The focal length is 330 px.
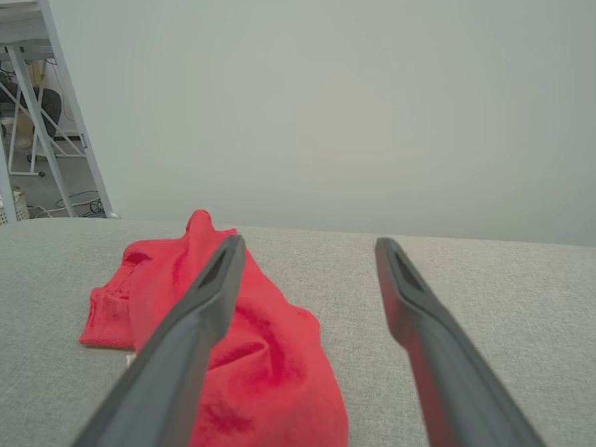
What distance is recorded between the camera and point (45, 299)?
35.2cm

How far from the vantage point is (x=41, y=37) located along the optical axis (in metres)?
0.854

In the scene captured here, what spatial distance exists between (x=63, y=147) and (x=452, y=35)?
3040mm

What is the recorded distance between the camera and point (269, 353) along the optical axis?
0.190m

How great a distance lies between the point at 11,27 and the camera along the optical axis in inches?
34.22

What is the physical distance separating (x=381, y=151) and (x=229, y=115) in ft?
1.047

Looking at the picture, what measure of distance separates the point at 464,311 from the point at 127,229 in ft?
1.561

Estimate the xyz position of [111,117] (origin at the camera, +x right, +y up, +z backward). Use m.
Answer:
(-0.432, 0.246, -0.744)

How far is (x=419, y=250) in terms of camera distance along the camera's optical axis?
42.8 centimetres

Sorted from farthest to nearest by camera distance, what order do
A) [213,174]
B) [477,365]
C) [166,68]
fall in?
[213,174] > [166,68] > [477,365]

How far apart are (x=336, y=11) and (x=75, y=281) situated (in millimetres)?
566

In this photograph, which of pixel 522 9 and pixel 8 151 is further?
pixel 8 151

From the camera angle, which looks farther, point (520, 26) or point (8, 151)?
point (8, 151)

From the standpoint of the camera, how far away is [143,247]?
0.391 metres

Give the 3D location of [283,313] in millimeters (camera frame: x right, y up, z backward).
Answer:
(-10, -63, -230)

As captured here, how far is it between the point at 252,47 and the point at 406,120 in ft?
1.044

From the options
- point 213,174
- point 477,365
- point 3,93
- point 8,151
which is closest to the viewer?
point 477,365

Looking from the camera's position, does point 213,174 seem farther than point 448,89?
Yes

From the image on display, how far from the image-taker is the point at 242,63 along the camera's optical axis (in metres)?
0.622

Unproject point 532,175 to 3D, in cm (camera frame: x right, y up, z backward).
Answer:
(43.9, 9.0, -60.2)

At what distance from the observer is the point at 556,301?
0.326 metres

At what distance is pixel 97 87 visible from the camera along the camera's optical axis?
0.715m

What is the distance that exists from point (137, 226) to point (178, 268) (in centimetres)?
26.0
